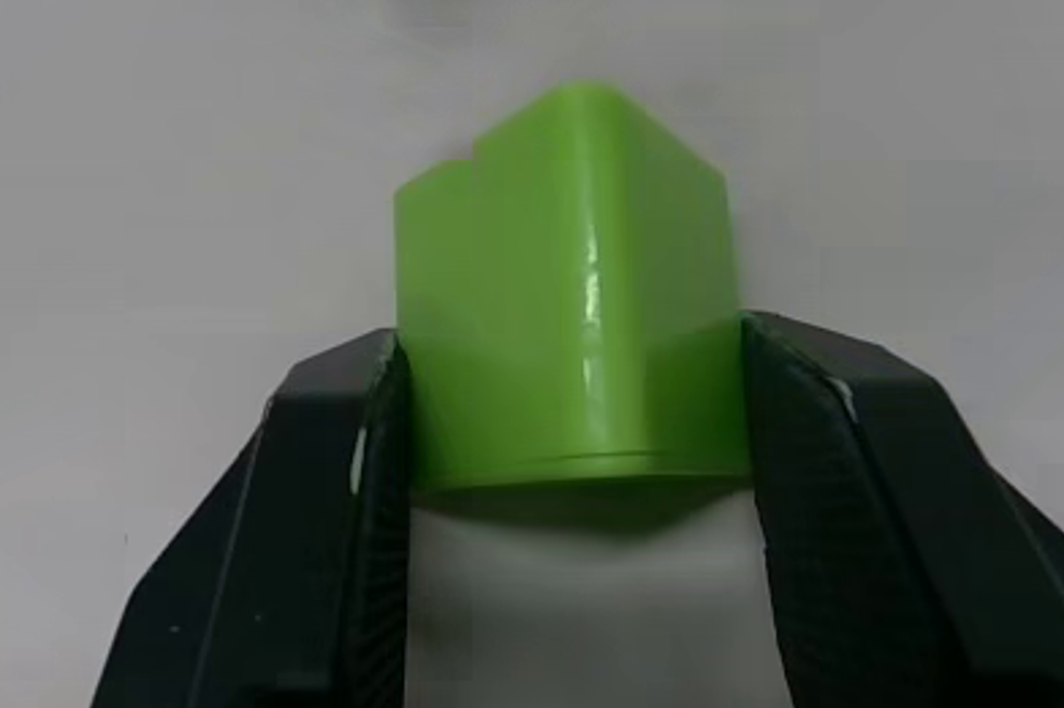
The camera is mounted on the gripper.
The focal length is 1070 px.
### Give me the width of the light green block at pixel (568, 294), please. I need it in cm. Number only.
3.0

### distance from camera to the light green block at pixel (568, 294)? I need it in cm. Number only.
8.2

